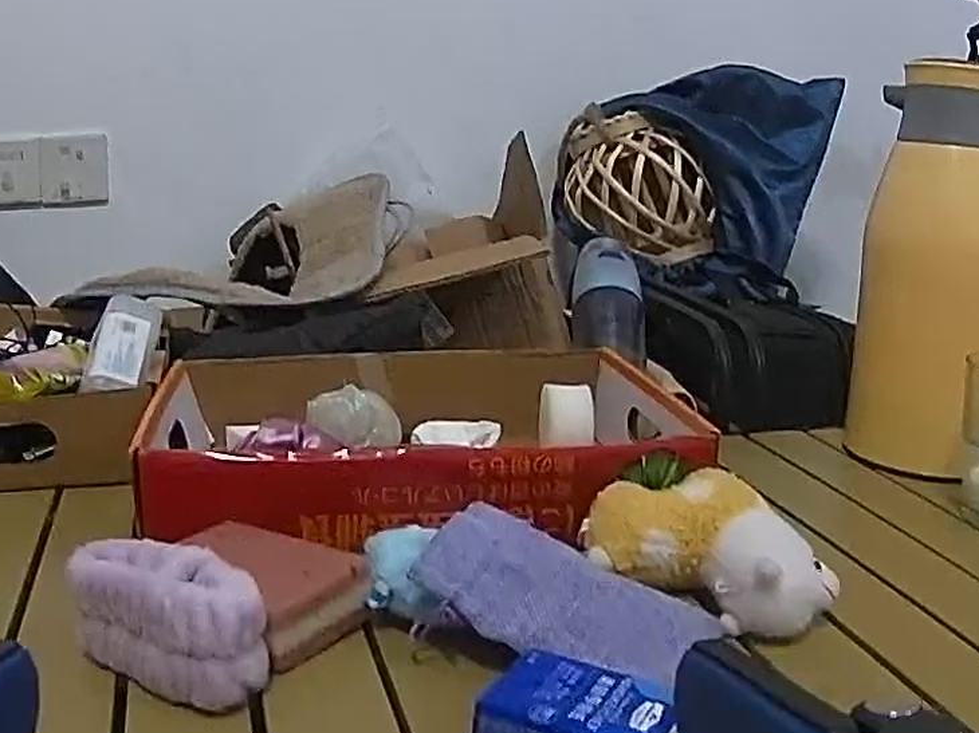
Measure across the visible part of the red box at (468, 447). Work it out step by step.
Actual size ≈ 32.1 cm
Opposite edges: (133, 460), (716, 438)
Size in the image = sqrt((716 - 133)^2 + (460 - 438)^2) = 583 px
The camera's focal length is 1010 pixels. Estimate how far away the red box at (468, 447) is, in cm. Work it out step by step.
Depth = focal length * actual size / size in the image = 1010 * 32.1 / 583 = 55.6 cm
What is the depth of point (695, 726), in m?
0.129
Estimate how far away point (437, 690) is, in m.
0.426
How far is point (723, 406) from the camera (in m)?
0.787
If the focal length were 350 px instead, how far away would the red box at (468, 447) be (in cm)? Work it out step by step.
Depth = focal length * actual size / size in the image = 350 * 32.1 / 583 = 19.3 cm
